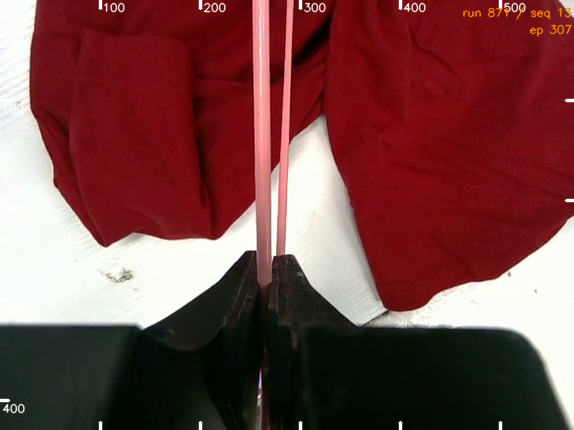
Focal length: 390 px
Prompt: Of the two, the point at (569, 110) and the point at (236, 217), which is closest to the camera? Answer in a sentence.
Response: Between the point at (569, 110) and the point at (236, 217), the lens is nearest to the point at (236, 217).

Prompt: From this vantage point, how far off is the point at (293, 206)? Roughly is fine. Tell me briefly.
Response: The point at (293, 206) is at a depth of 29 centimeters.

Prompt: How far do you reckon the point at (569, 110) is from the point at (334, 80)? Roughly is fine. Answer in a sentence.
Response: Going straight from the point at (569, 110) to the point at (334, 80) covers 19 centimeters.

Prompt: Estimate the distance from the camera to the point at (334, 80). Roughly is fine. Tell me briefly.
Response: The scene depth at the point at (334, 80) is 24 centimeters.

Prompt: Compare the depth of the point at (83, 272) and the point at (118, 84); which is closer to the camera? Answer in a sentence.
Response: In the depth comparison of the point at (83, 272) and the point at (118, 84), the closer one is the point at (118, 84).

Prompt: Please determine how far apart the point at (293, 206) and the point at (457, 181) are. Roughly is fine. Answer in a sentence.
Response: The real-world distance between the point at (293, 206) and the point at (457, 181) is approximately 13 centimeters.

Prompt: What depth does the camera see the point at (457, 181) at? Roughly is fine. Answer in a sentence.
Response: Along the camera's viewing axis, the point at (457, 181) is 30 centimeters out.

